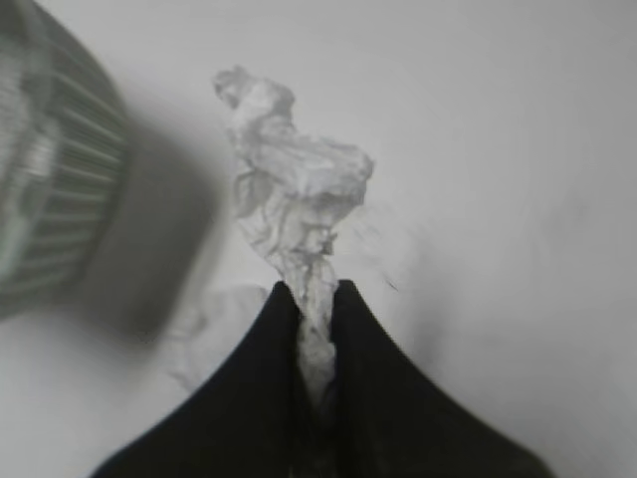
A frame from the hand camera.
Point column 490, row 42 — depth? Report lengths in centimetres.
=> about 30.0 cm
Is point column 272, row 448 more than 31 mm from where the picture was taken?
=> yes
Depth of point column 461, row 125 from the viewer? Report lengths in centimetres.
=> about 29.4 cm
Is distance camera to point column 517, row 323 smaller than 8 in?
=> no
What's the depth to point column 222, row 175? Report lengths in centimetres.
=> about 30.8 cm
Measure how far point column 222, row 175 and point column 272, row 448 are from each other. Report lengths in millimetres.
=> about 259 mm
